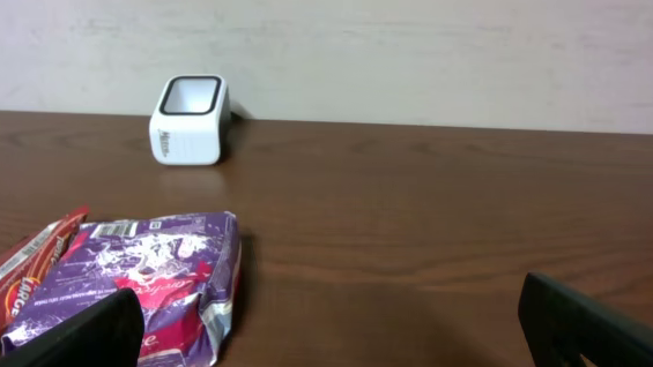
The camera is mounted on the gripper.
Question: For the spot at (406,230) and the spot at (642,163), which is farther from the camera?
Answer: The spot at (642,163), I'd say.

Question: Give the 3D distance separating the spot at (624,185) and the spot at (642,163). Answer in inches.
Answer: roughly 3.3 in

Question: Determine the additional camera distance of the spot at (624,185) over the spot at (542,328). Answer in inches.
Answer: Around 14.2 in deeper.

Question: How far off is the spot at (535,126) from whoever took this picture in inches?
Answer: 22.8 in from the camera.

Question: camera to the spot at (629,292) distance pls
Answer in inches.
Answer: I'd estimate 12.1 in.

